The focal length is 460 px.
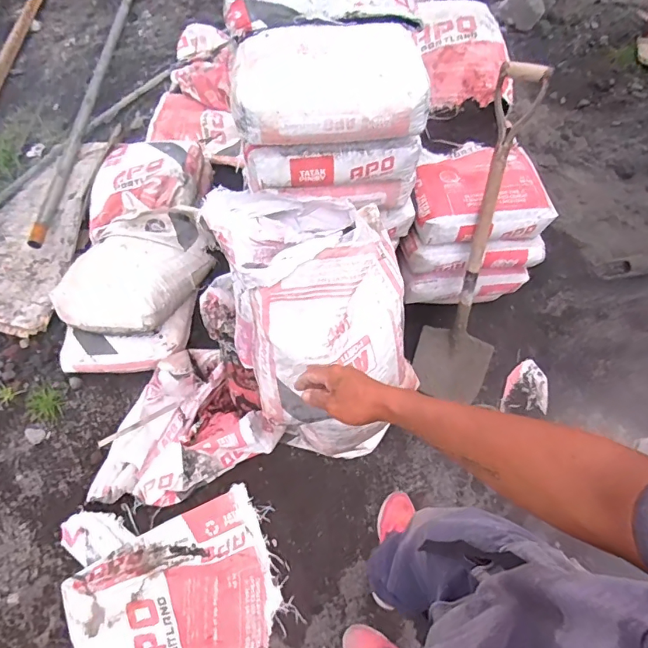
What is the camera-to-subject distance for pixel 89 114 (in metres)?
1.793

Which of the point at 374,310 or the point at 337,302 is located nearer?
the point at 337,302

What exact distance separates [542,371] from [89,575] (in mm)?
1329

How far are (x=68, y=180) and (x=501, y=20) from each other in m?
1.921

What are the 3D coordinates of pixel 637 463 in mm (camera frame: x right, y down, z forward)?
(239, 107, 350)

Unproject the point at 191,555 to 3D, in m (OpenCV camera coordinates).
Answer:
(-0.344, 0.600, 1.189)

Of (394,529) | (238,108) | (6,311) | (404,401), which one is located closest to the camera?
(404,401)

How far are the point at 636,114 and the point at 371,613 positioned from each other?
6.315ft

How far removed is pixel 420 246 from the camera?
3.983 feet

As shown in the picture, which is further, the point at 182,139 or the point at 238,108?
the point at 182,139

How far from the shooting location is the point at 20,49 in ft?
6.468

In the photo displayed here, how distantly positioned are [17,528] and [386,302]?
3.796ft

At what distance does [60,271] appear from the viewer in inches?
59.83

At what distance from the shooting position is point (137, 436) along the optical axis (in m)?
1.280

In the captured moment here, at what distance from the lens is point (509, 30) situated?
202.5cm

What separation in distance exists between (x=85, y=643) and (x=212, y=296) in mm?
845

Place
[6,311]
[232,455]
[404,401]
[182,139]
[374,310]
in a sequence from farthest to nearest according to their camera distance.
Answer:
[182,139], [6,311], [232,455], [374,310], [404,401]

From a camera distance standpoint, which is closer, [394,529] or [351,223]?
[351,223]

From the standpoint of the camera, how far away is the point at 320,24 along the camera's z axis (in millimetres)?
906

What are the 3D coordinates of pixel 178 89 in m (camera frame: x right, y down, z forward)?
(-0.581, -0.935, 1.830)

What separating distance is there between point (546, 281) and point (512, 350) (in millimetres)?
277

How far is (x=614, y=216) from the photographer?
1.559 m

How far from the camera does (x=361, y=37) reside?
2.913ft
